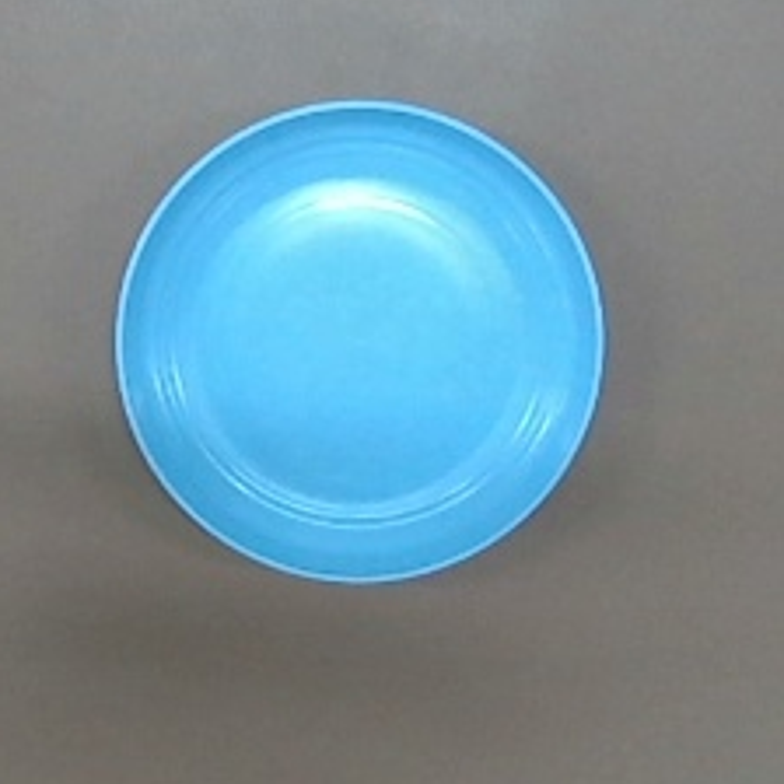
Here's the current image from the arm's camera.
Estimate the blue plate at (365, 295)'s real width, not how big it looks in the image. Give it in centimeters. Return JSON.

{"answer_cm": 19.8}

